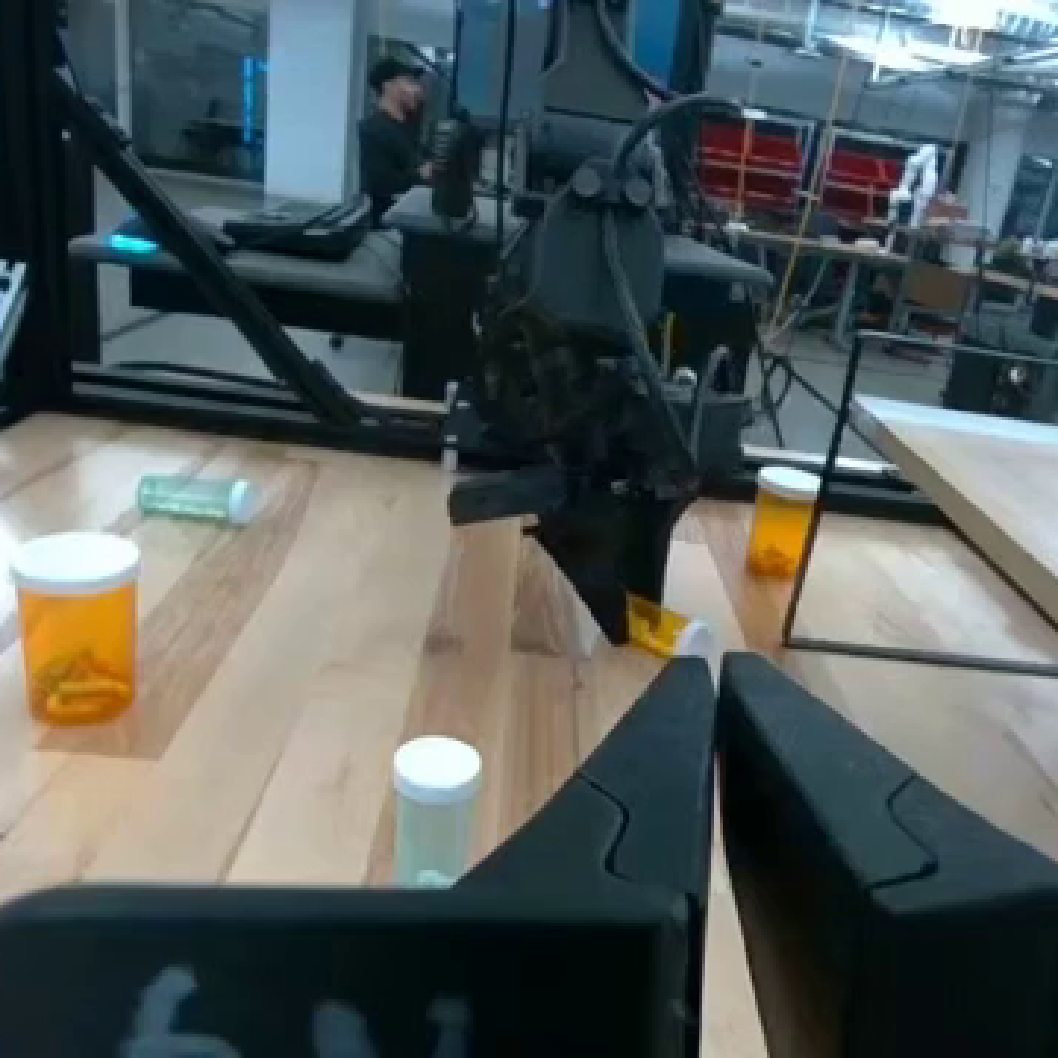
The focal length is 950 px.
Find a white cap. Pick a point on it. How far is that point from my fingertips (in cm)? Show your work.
Where the fingertips would meet: at (718, 694), depth ≈ 10.9 cm
White cap: at (433, 762), depth ≈ 28.9 cm
Ahead = object depth - fingertip depth = 28.9 - 10.9 = 18.0 cm
Right of the fingertips ≈ -7.0 cm
Down from the fingertips ≈ 5.2 cm
Total distance = √(ahead² + right² + down²) = √(18.0² + (-7.0)² + 5.2²) = 20.0 cm
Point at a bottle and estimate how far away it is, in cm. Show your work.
Location: (186, 498)
Edge pixels: (138, 496), (253, 503)
Span in pixels = √((253 - 138)² + (503 - 496)²) = 115 px
Physical span ≈ 7.1 cm
Distance = focal length · physical span / span in pixels = 950 · 7.1 / 115 = 58.7 cm
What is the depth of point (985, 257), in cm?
462.8
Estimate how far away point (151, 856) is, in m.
0.318
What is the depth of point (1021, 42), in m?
4.360
